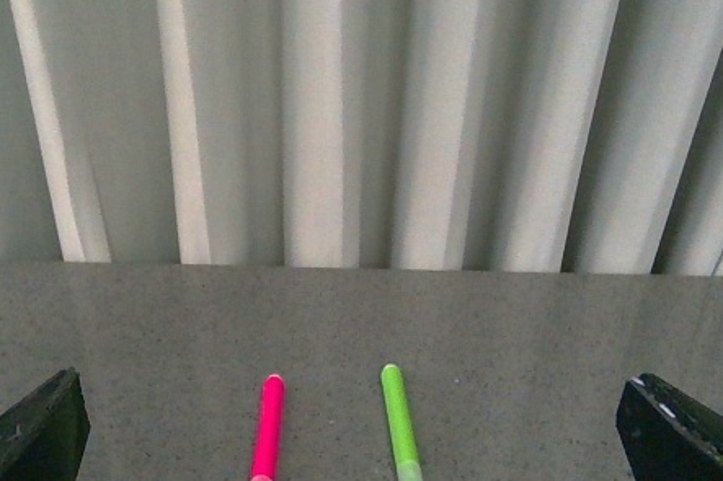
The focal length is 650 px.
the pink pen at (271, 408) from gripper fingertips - 37 cm
